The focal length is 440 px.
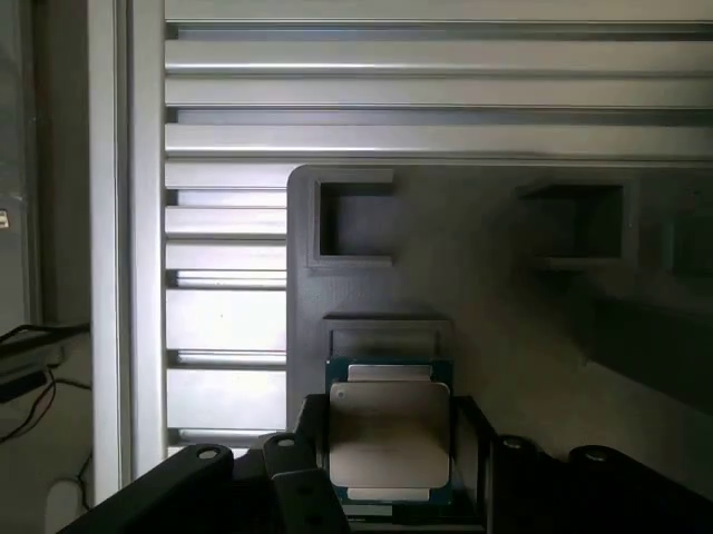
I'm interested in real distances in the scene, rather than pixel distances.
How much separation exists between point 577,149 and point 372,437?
163 mm

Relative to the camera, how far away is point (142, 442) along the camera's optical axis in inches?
8.52

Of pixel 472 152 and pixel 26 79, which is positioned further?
pixel 26 79

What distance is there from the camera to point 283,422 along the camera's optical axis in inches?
8.37

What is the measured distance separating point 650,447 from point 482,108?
18.0 centimetres

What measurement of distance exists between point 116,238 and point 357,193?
0.391 feet

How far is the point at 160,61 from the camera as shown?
0.208 metres

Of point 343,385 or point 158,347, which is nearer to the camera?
point 343,385

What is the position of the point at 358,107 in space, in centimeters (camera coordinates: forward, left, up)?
(20.8, -0.1, 7.8)

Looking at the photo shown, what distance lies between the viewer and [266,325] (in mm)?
211

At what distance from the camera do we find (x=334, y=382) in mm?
147

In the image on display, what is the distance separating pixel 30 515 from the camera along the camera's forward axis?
1078 mm

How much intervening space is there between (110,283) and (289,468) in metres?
0.163

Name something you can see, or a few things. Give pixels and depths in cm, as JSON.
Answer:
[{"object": "cpu", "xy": [390, 427], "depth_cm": 14.1}]

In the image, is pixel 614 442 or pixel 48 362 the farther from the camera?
pixel 48 362

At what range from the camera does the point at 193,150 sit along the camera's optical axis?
21.0 cm

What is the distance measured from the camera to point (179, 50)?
0.681 feet

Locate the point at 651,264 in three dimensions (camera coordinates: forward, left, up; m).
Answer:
(0.199, -0.136, 0.004)
